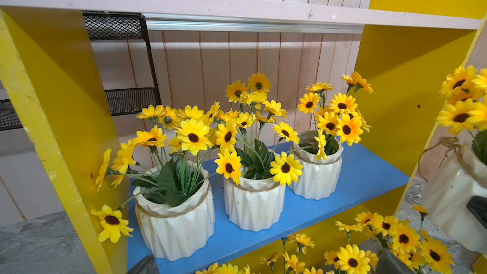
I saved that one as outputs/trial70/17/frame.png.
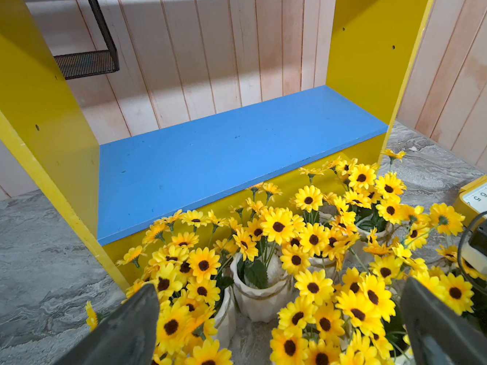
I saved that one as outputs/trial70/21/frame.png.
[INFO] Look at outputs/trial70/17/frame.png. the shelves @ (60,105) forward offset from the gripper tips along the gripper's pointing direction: 3.5 in.
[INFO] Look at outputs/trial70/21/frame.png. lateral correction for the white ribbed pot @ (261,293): Left.
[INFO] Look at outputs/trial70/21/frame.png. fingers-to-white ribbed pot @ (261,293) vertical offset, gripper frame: 7.7 in down.
